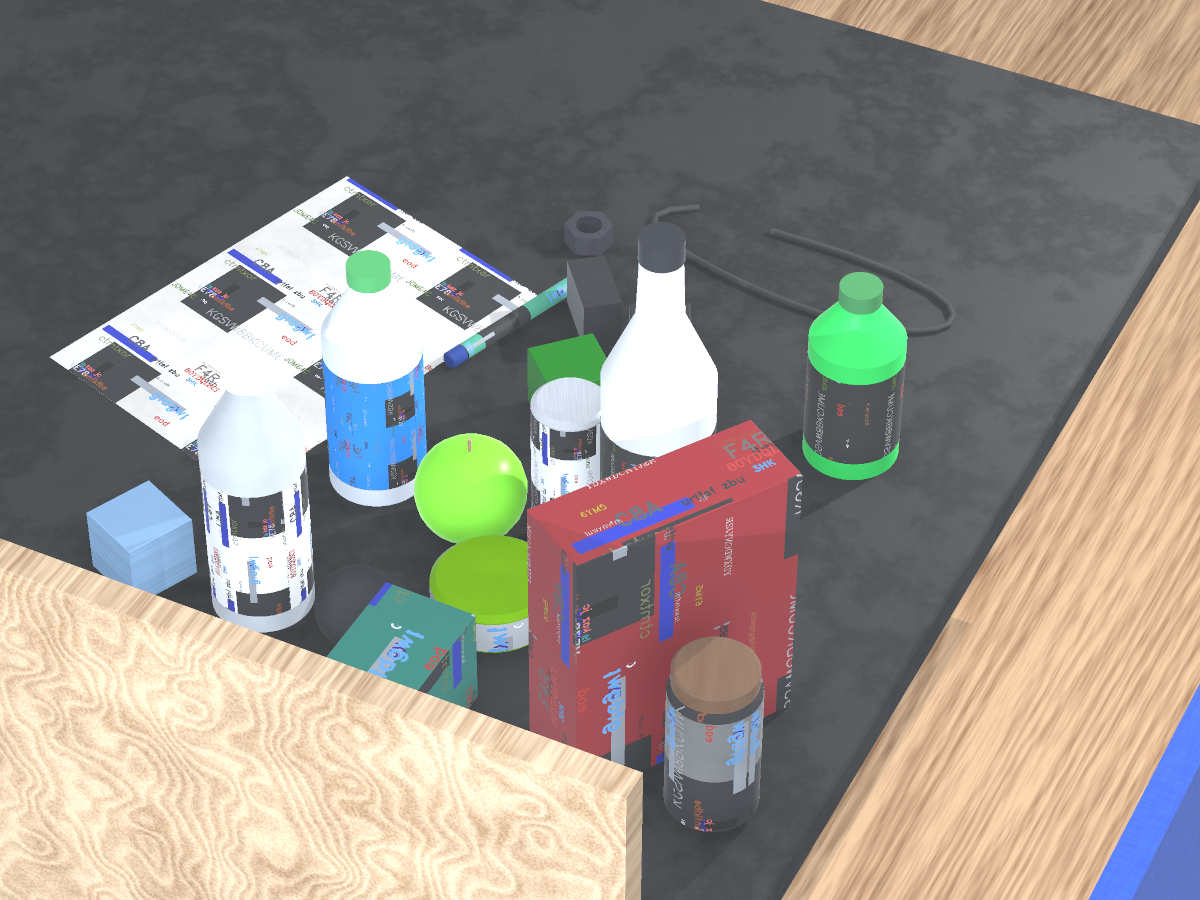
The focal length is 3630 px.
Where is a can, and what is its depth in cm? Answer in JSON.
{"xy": [487, 588], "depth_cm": 241.1}
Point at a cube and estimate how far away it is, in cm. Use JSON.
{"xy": [142, 540], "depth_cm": 242.1}
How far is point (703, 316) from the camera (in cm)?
267.4
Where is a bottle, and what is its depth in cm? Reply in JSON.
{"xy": [854, 383], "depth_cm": 248.2}
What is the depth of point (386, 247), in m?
2.732
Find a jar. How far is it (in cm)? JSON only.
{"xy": [713, 734], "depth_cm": 223.0}
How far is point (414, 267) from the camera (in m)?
2.715
